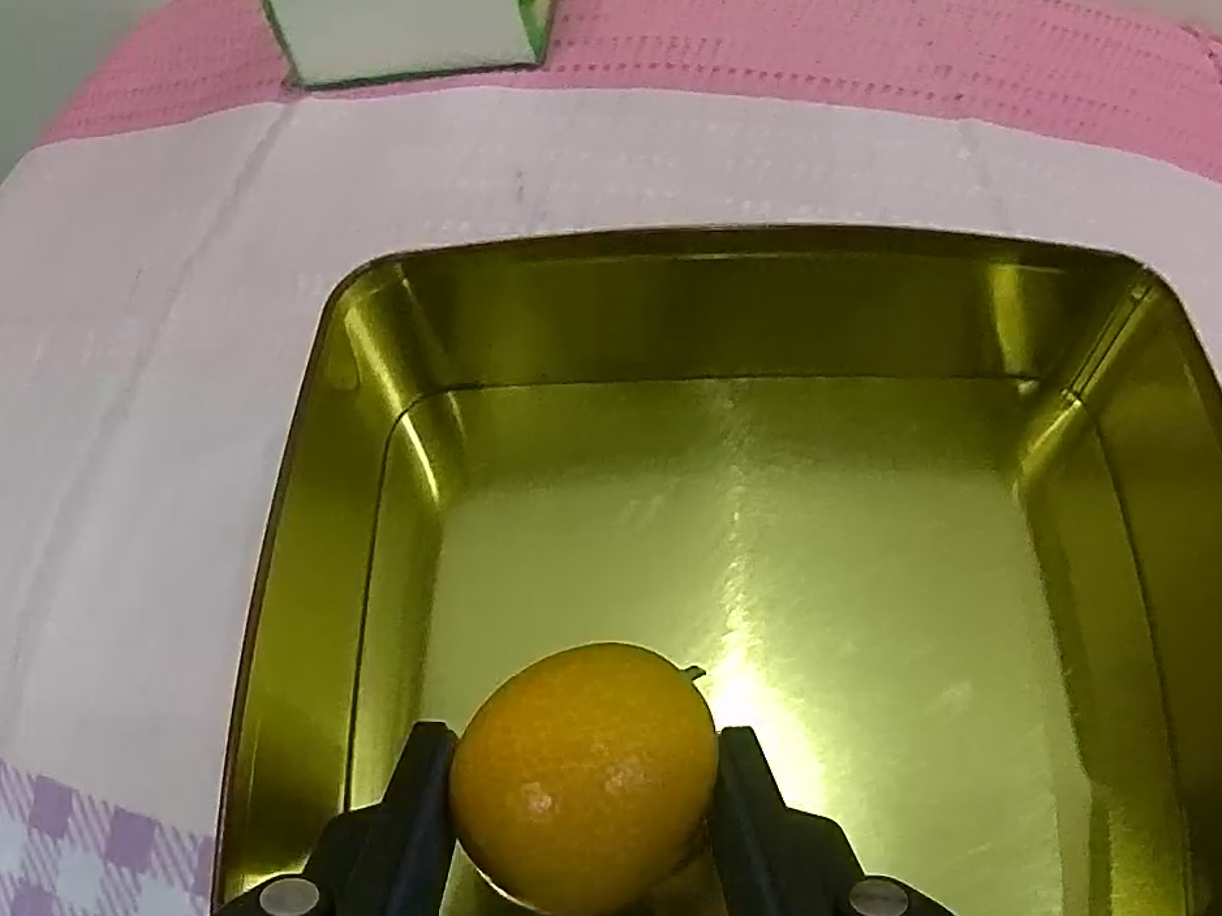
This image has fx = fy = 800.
A grasp on the orange at [586, 762] requires a jaw opening of about 3.8 cm.
As far as I can tell, the orange at [586, 762] is 9.6 cm from the camera.
The golden tin tray lies at roughly 15.9 cm from the camera.
The actual distance between the golden tin tray at [941, 504] and the orange at [586, 762] is close to 10.5 cm.
